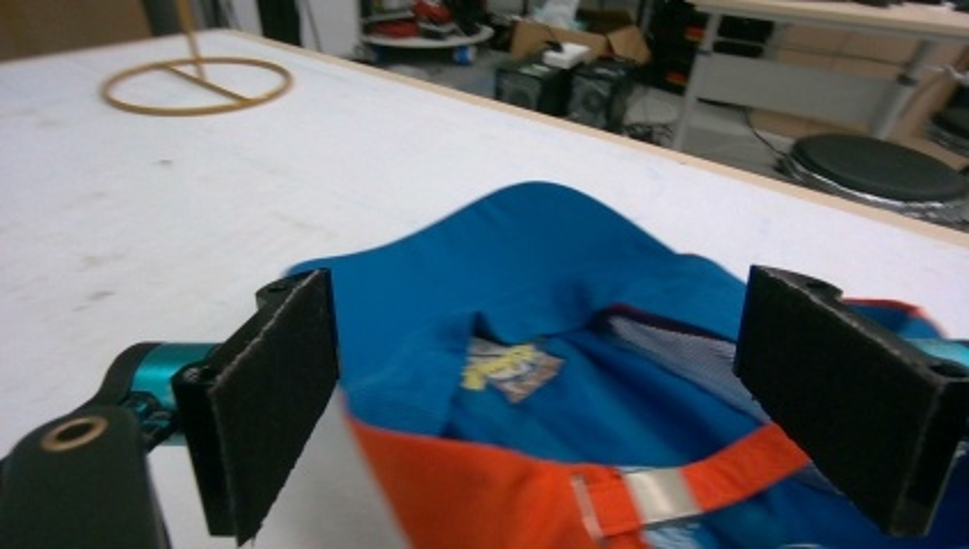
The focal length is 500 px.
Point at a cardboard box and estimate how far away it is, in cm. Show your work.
Pixel: (611, 35)
Opposite edges: (516, 32), (643, 37)
Apparent size = sqrt((643 - 516)^2 + (37 - 32)^2) = 127 px
Actual size ≈ 66.1 cm
Depth = focal length * actual size / apparent size = 500 * 66.1 / 127 = 260.2 cm
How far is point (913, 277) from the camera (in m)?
0.285
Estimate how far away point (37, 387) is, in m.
0.189
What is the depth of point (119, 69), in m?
0.489
